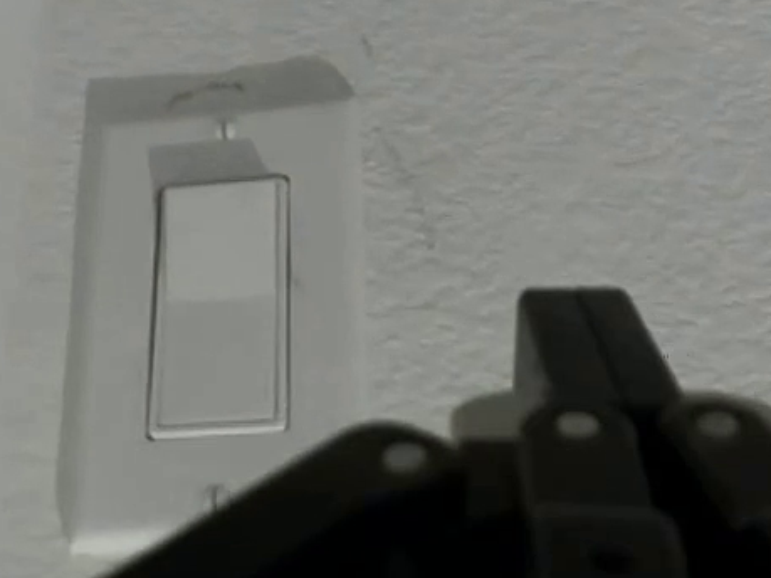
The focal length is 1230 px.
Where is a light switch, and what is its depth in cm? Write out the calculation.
Location: (222, 291)
Opposite edges: (153, 307), (288, 307)
Span in the image = 288 - 153 = 135 px
True span ≈ 3.3 cm
Distance = focal length × true span / span in the image = 1230 × 3.3 / 135 = 30.1 cm
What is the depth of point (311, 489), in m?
0.12
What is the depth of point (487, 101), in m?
0.31
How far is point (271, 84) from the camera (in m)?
0.33
